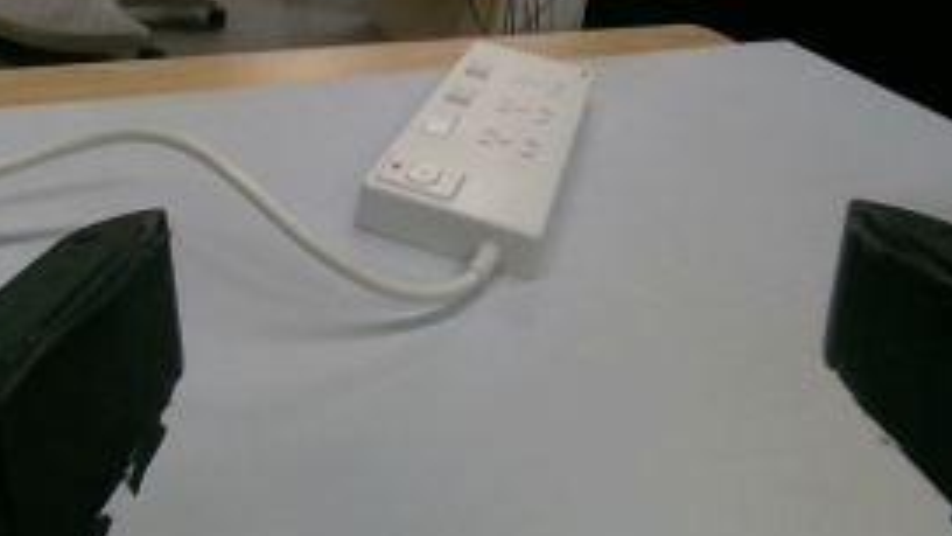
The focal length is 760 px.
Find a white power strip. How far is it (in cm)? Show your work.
Position in the image: (463, 187)
Edges: (404, 132), (560, 173)
Span in the image = sqrt((560 - 404)^2 + (173 - 132)^2) = 161 px
True span: about 8.2 cm
Depth = focal length * true span / span in the image = 760 * 8.2 / 161 = 38.7 cm
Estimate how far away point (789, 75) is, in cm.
63.3
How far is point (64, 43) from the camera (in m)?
1.74
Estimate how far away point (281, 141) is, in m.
0.42
